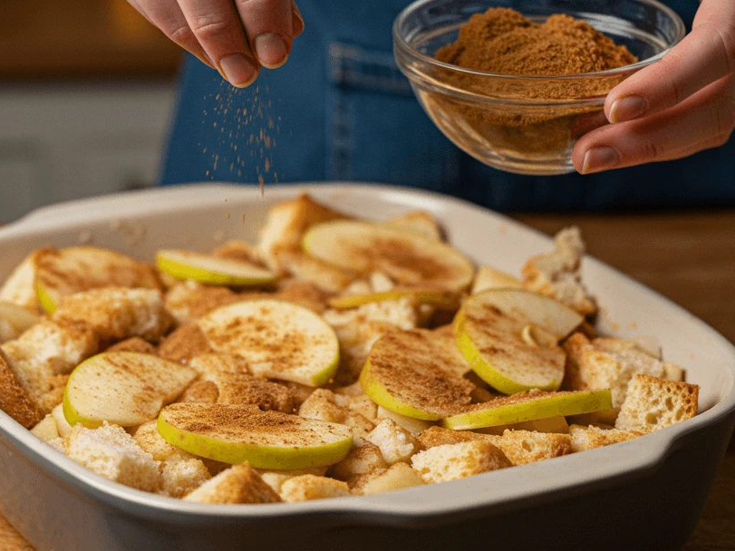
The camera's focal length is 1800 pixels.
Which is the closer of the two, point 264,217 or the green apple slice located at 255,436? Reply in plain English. Between point 264,217 and the green apple slice located at 255,436, the one more in the foreground is the green apple slice located at 255,436.
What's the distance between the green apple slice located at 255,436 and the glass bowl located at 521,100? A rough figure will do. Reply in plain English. The glass bowl located at 521,100 lies at a distance from the green apple slice located at 255,436 of about 141 millimetres.
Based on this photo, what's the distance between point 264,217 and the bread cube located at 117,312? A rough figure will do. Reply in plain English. distance from point 264,217 to the bread cube located at 117,312 is roughly 132 millimetres
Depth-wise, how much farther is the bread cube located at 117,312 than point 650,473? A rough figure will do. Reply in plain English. From the viewpoint, the bread cube located at 117,312 is farther than point 650,473 by approximately 131 millimetres.
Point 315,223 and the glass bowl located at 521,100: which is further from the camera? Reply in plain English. Comparing how far point 315,223 and the glass bowl located at 521,100 are from the camera, the farther is point 315,223.
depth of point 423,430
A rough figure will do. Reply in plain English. From where the picture was taken, point 423,430 is about 613 millimetres away.
